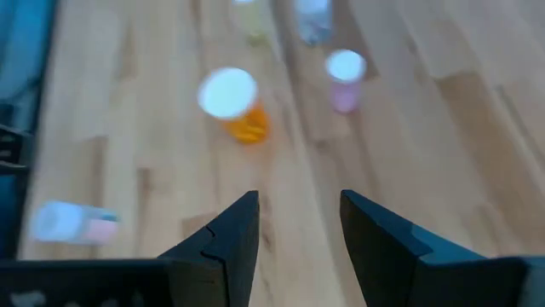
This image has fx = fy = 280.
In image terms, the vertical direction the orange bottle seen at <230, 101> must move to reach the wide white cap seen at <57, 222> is down.
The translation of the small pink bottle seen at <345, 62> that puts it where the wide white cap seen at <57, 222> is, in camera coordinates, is 23 cm to the left, 13 cm down and 1 cm forward.
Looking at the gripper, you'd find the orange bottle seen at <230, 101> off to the left in this shot.
